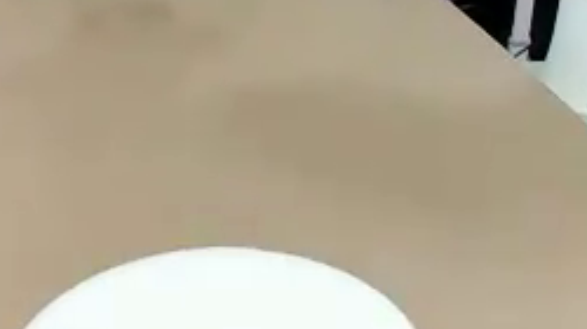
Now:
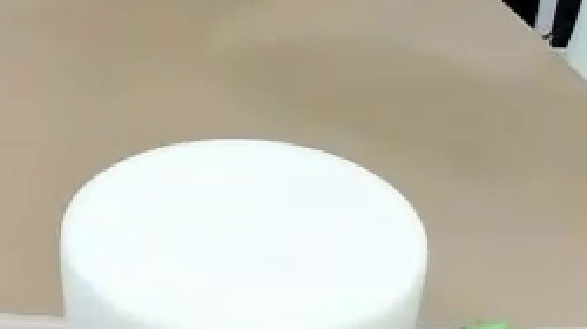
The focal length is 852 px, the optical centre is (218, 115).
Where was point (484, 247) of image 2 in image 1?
[471, 300]
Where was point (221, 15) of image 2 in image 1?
[192, 62]
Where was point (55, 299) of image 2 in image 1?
out of view
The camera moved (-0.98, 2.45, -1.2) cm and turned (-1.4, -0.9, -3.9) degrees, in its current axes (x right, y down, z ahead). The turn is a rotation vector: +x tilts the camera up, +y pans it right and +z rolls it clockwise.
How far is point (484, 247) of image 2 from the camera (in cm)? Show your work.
Same point in image 1: (471, 300)
Lens distortion: too large to triangulate
Estimated depth ~ 42.9 cm
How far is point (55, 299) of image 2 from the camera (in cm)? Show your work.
Same point in image 1: out of view, so can't triangulate
Estimated depth ~ 37.1 cm
